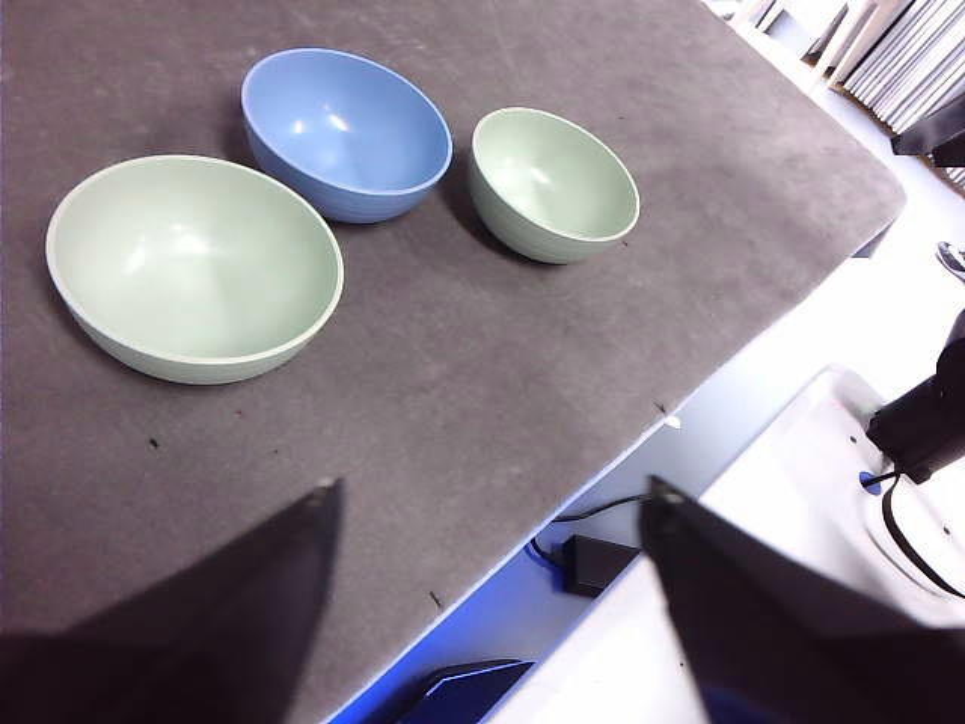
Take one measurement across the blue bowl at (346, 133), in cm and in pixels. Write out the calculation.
Real size ≈ 13.6 cm
Edges: (254, 65), (427, 194)
Size in the image = √((427 - 254)² + (194 - 65)²) = 216 px
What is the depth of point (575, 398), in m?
0.46
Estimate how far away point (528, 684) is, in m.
0.35
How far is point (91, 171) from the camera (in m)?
0.42
